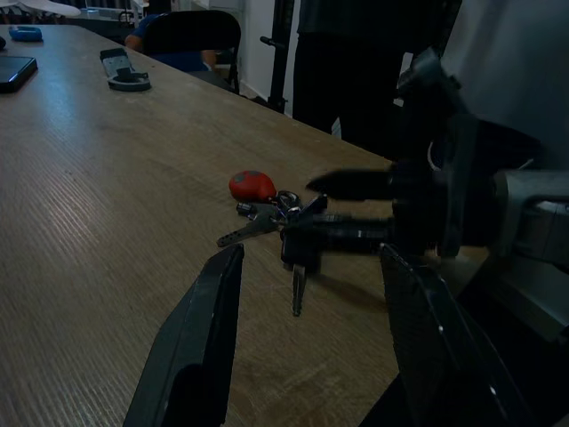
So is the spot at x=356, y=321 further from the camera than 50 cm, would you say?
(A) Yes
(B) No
(B)

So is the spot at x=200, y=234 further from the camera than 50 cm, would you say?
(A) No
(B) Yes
(A)

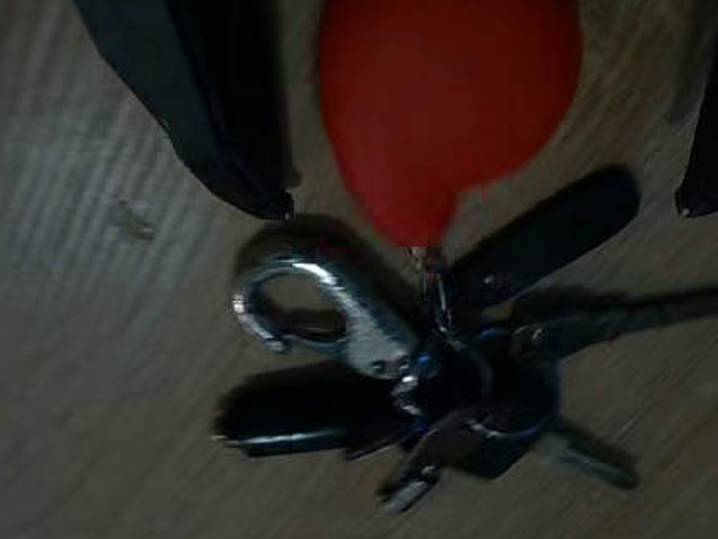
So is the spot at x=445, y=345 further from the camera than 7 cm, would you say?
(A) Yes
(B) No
(A)

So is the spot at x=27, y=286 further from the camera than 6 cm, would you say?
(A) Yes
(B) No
(A)

